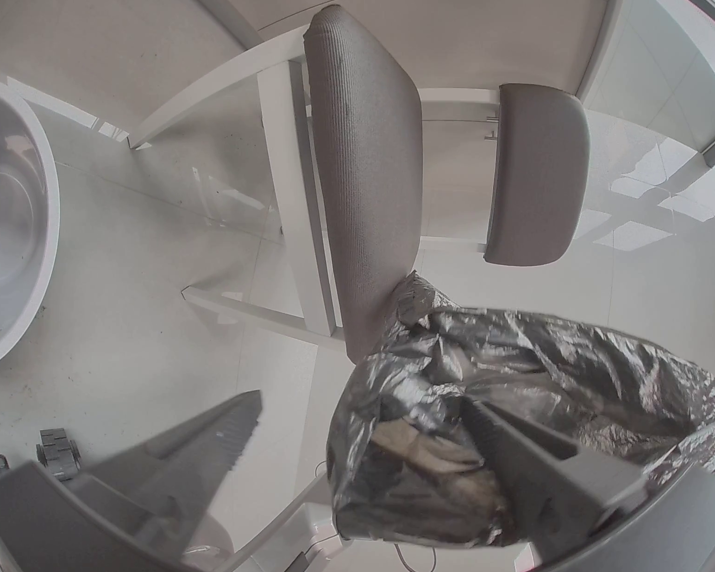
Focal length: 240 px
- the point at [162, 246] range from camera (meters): 0.41
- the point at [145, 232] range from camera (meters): 0.37
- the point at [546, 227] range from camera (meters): 0.42
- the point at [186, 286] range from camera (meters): 0.47
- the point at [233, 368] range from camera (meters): 0.64
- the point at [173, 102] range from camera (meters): 0.21
